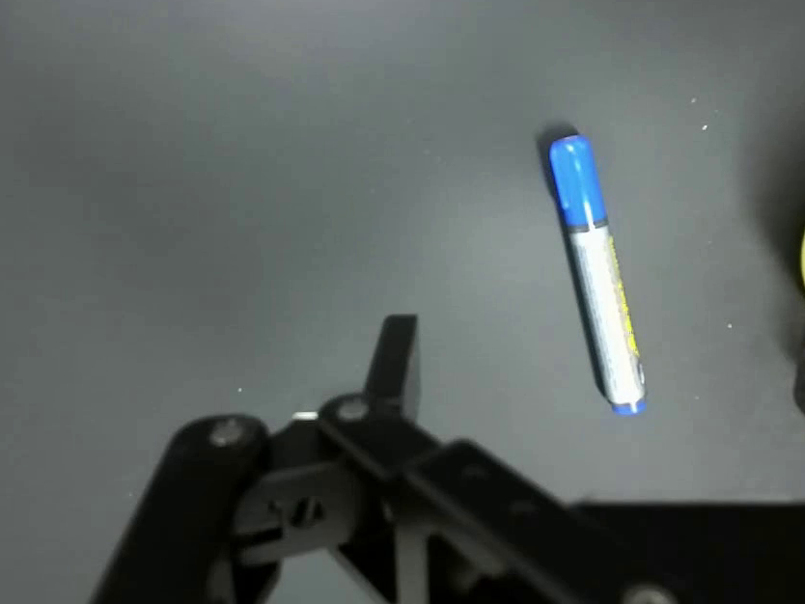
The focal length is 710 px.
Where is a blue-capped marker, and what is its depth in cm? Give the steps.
Pixel: (581, 205)
Edges: (566, 137), (630, 414)
Apparent span = sqrt((630 - 566)^2 + (414 - 137)^2) = 284 px
Physical span ≈ 13.2 cm
Depth = focal length * physical span / apparent span = 710 * 13.2 / 284 = 33.0 cm
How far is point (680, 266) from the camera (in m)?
0.331
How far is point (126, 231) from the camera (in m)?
0.296
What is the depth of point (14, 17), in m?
0.273
